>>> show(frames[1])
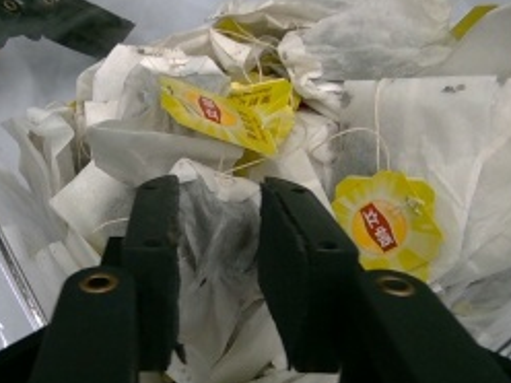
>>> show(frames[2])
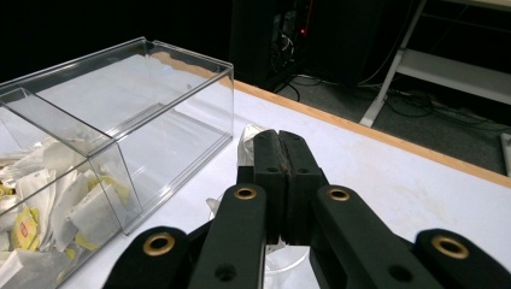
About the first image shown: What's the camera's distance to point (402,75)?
About 149 mm
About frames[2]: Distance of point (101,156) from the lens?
About 195 mm
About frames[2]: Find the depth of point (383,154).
About 375 mm
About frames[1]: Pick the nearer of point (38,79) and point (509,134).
Point (509,134)
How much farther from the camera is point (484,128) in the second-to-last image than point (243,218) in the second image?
65 mm
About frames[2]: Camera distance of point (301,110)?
About 480 mm
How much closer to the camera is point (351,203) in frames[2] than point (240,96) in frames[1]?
69 mm
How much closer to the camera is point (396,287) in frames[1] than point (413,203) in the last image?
238 mm
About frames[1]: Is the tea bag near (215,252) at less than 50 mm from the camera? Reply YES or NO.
NO
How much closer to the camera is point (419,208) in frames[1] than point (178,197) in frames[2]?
166 mm
